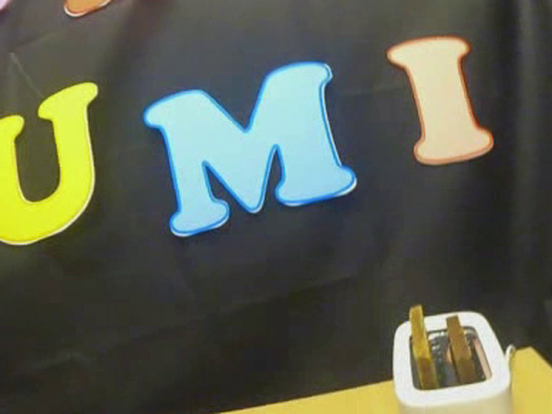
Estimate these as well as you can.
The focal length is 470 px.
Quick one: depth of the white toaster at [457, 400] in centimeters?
38.0 cm
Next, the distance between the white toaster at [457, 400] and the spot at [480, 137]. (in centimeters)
69.7 cm
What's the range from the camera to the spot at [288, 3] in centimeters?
89.8 cm
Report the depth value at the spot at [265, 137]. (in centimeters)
89.3 cm
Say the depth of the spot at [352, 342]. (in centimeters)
90.6 cm
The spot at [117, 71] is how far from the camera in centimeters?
87.8 cm
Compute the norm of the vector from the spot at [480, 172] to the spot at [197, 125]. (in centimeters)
59.0 cm
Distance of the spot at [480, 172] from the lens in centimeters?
90.1 cm
